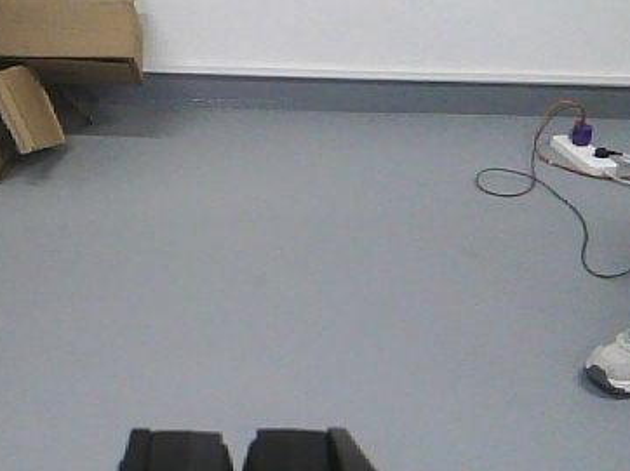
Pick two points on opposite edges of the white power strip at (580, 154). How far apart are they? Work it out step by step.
Actual span ~ 20.2 cm
Edge pixels: (552, 138), (612, 173)
Span in the image = sqrt((612 - 552)**2 + (173 - 138)**2) = 69 px
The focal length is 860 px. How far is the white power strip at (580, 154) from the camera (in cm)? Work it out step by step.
Depth = focal length * actual span / span in the image = 860 * 20.2 / 69 = 251.8 cm
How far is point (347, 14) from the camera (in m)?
2.498
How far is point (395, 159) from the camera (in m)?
2.383
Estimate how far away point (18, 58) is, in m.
2.269
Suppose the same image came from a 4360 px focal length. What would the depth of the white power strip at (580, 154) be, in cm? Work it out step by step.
Depth = focal length * actual span / span in the image = 4360 * 20.2 / 69 = 1276.4 cm
